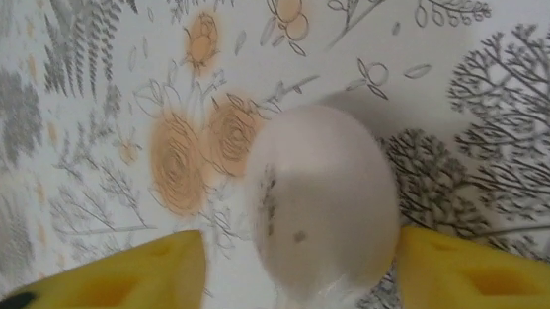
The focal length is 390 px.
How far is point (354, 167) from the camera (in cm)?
8.4
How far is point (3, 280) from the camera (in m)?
0.400
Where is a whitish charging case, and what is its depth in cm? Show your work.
Pixel: (319, 200)
Opposite edges: (307, 105), (338, 306)
Size in pixels = √((338 - 307)² + (306 - 105)²) = 203 px
Real size ≈ 4.8 cm
Distance from the camera = focal length · real size / size in pixels = 390 · 4.8 / 203 = 9.2 cm
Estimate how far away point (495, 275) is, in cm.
7.2
